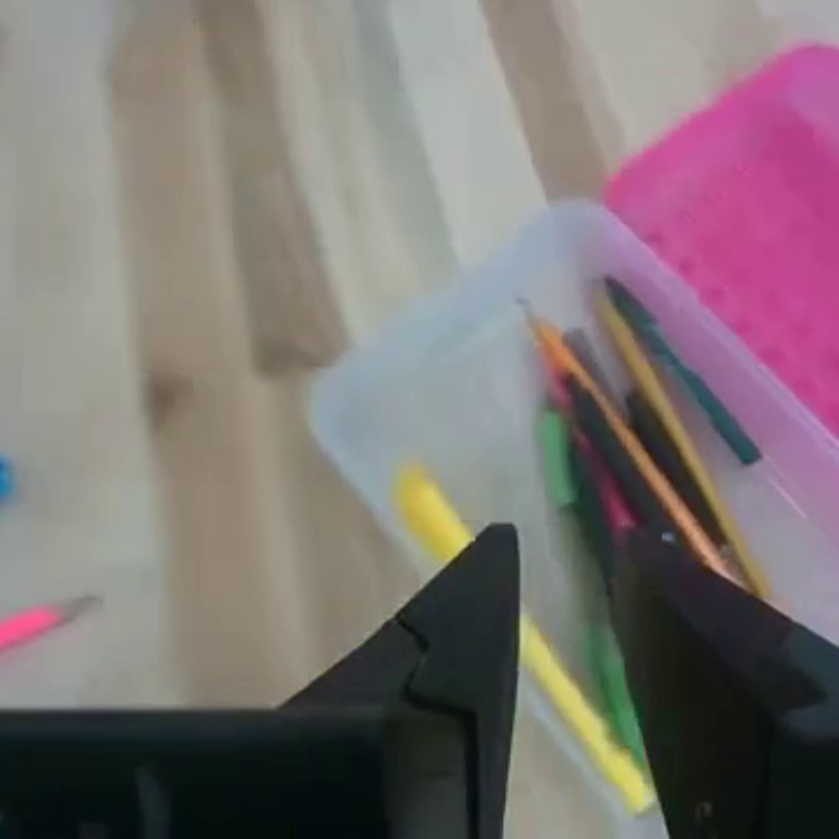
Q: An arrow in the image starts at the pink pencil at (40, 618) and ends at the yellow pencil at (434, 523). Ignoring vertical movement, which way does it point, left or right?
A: Right.
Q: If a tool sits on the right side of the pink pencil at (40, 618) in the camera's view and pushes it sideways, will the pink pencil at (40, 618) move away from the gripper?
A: Yes.
